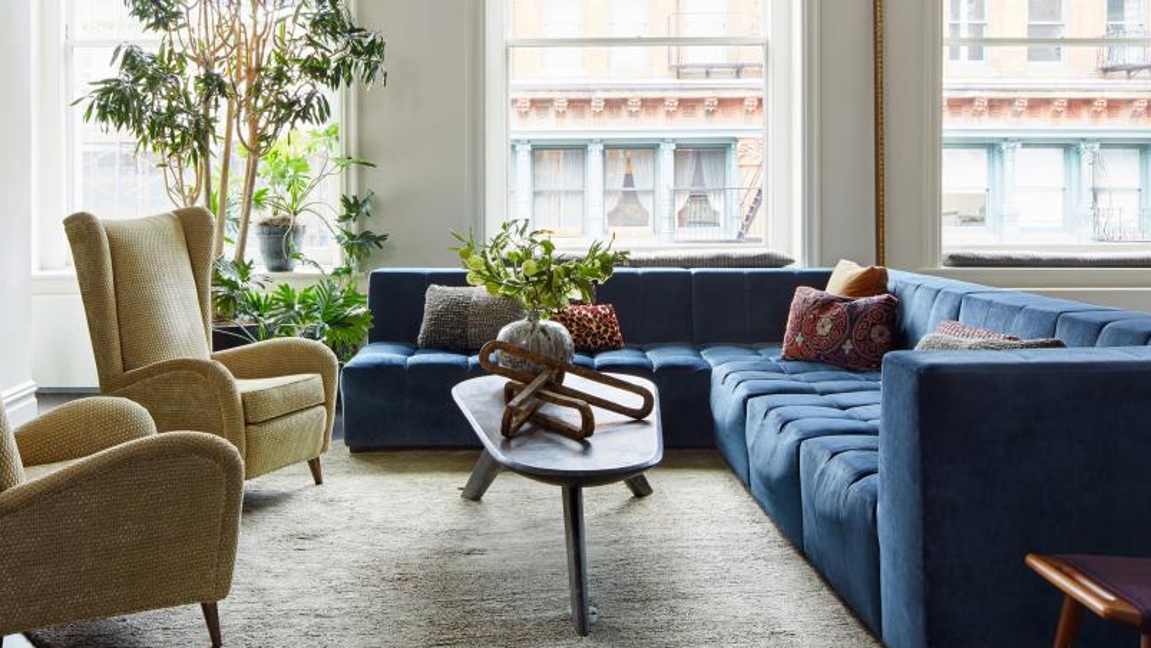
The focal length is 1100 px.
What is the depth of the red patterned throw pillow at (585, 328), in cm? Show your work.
Opposite edges: (556, 319), (619, 319)
True size ≈ 28.2 cm
Size in the image = 619 − 556 = 63 px
Distance = focal length × true size ÷ size in the image = 1100 × 28.2 ÷ 63 = 492.4 cm
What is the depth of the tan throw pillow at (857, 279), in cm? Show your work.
Opposite edges: (830, 276), (887, 286)
True size ≈ 25.3 cm
Size in the image = √((887 − 830)² + (286 − 276)²) = 58 px
Distance = focal length × true size ÷ size in the image = 1100 × 25.3 ÷ 58 = 479.8 cm
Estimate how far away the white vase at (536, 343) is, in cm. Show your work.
Opposite edges: (495, 339), (572, 339)
True size ≈ 24.9 cm
Size in the image = 572 − 495 = 77 px
Distance = focal length × true size ÷ size in the image = 1100 × 24.9 ÷ 77 = 355.7 cm
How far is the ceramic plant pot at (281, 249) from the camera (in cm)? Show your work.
Opposite edges: (278, 220), (278, 272)
True size ≈ 27.4 cm
Size in the image = 272 − 220 = 52 px
Distance = focal length × true size ÷ size in the image = 1100 × 27.4 ÷ 52 = 579.6 cm
